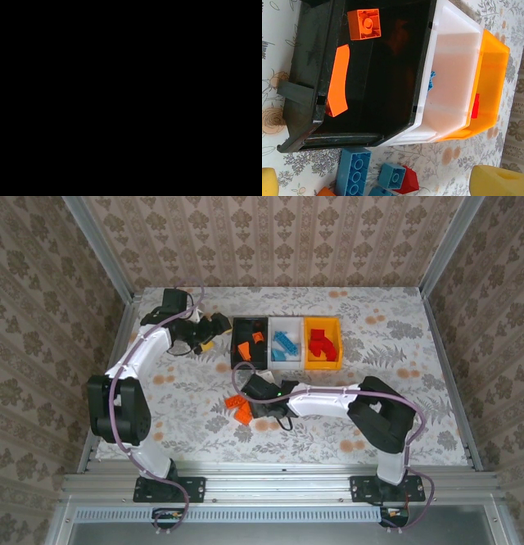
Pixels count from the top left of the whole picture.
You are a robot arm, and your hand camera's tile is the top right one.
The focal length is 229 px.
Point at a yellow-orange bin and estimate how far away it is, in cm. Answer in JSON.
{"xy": [490, 75], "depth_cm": 40.8}
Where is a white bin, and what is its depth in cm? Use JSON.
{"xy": [455, 52], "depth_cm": 33.4}
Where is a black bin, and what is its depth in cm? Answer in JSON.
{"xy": [306, 70], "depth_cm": 19.1}
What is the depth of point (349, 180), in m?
0.28
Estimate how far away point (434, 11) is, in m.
0.24
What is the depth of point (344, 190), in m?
0.27
